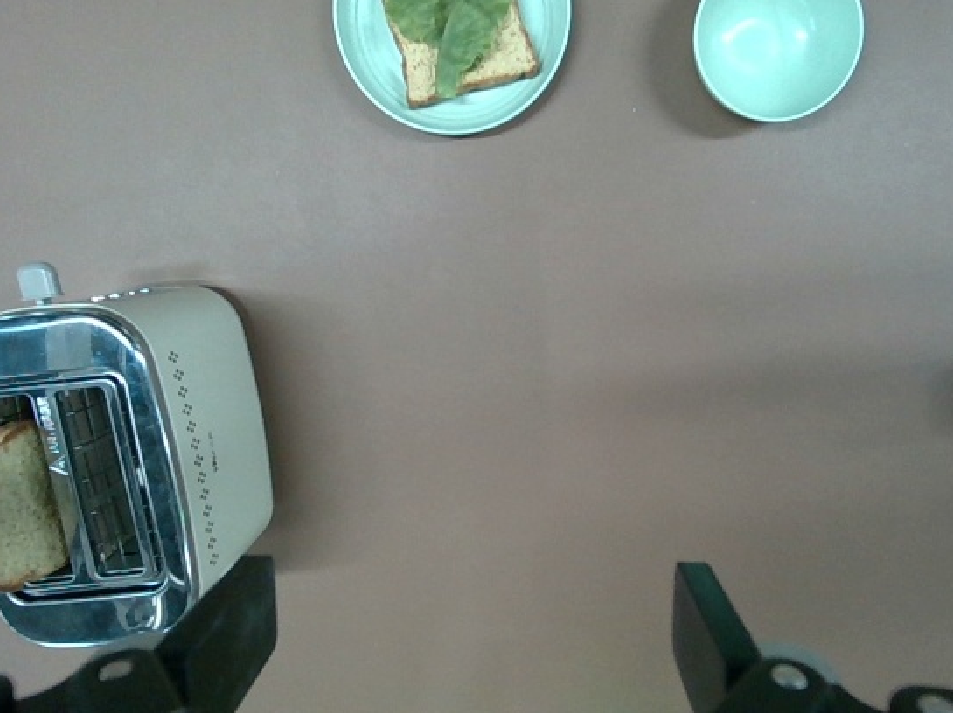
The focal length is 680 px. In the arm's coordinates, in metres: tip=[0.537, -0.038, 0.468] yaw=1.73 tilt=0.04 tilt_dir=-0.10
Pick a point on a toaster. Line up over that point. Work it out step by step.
Toaster: at (133, 380)
Going straight down, the gripper lands at: (512, 345)
Error right in the picture ≈ -0.257 m
Error up in the picture ≈ 0.004 m
Picture right, in the arm's axes = (cos(yaw), sin(yaw)) = (cos(1.73), sin(1.73)) = (-0.159, 0.987)
Picture up, in the arm's axes = (-sin(yaw), cos(yaw)) = (-0.987, -0.159)
Move = error right × picture right + error up × picture up = -0.257 × (-0.159, 0.987) + 0.004 × (-0.987, -0.159) = (0.037, -0.254) m
New position = tip + move = (0.537, -0.038) + (0.037, -0.254) = (0.574, -0.292) m
Length of the move = √(0.037² + (-0.254)²) = 0.257 m
Already lined up (within 0.02 m)? 0.257 ≥ 0.02, so no
